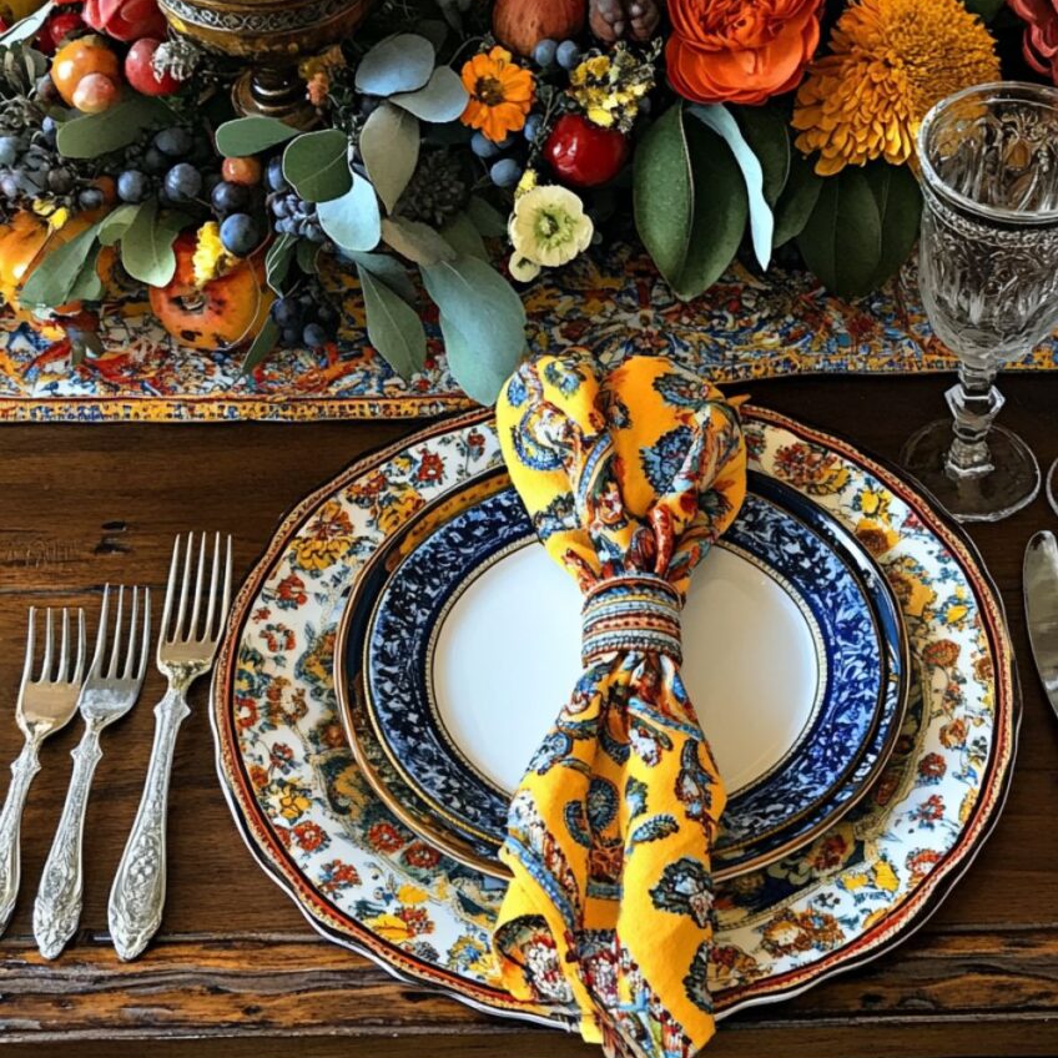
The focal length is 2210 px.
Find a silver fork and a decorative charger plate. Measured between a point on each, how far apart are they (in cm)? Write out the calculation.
Silver fork: at (171, 710), depth: about 84.4 cm
Decorative charger plate: at (459, 898), depth: about 78.7 cm
Offset across the image: about 13.0 cm
Depth offset = 84.4 - 78.7 = 5.7 cm
Distance = sqrt(offset across the image^2 + depth offset^2) = sqrt(13.0^2 + 5.7^2) = 14.2 cm
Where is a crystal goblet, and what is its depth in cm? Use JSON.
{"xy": [998, 271], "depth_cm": 87.7}
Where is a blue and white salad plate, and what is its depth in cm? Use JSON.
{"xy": [518, 664], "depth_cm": 86.0}
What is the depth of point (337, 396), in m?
0.98
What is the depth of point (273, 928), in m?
0.80
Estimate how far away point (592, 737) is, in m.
0.80
